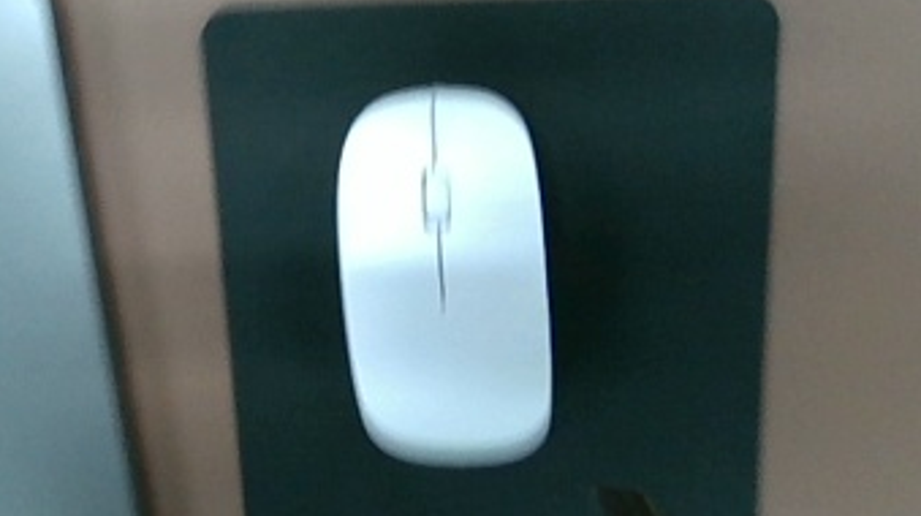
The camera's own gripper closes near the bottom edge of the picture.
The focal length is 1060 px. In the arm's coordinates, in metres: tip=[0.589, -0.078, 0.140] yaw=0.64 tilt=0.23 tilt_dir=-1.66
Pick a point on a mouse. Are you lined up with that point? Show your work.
Mouse: at (444, 300)
Spot straight below the gripper: (383, 217)
Offset right in the image ≈ 0.017 m
Offset up in the image ≈ -0.022 m
Image right, in the arm's axes = (cos(yaw), sin(yaw)) = (cos(0.64), sin(0.64)) = (0.802, 0.597)
Image up, in the arm's axes = (-sin(yaw), cos(yaw)) = (-0.597, 0.802)
Move = offset right × image right + offset up × image up = 0.017 × (0.802, 0.597) + (-0.022) × (-0.597, 0.802) = (0.027, -0.007) m
New position = tip + move = (0.589, -0.078) + (0.027, -0.007) = (0.616, -0.085) m
Length of the move = √(0.027² + (-0.007)²) = 0.028 m
Lined up (within 0.02 m)? 0.028 ≥ 0.02, so no
